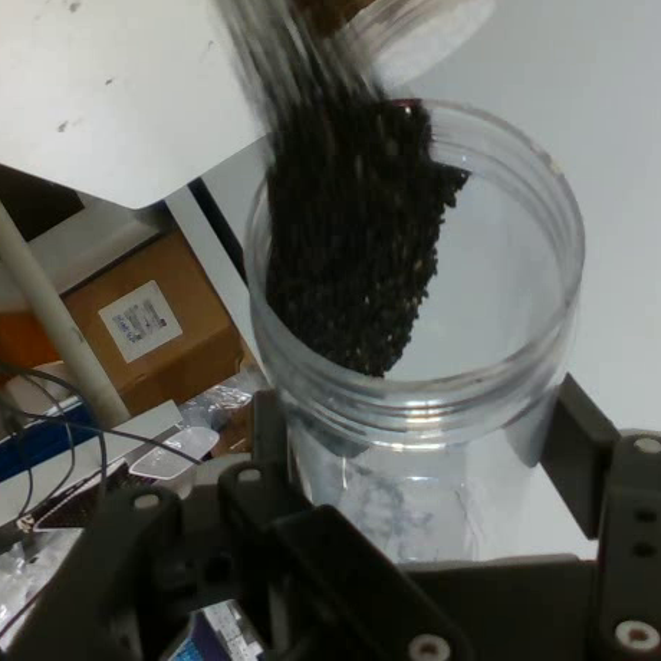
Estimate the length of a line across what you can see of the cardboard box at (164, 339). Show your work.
Real size ≈ 23.8 cm
Opposite edges: (119, 263), (197, 394)
Apparent size = √((197 - 119)² + (394 - 263)²) = 152 px
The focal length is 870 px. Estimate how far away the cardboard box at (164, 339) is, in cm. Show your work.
Distance = focal length · real size / apparent size = 870 · 23.8 / 152 = 136.2 cm
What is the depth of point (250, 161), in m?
1.02
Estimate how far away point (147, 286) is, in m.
1.35
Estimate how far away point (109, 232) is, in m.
1.20
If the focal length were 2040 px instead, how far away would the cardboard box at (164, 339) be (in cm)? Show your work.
Distance = focal length · real size / apparent size = 2040 · 23.8 / 152 = 319.4 cm
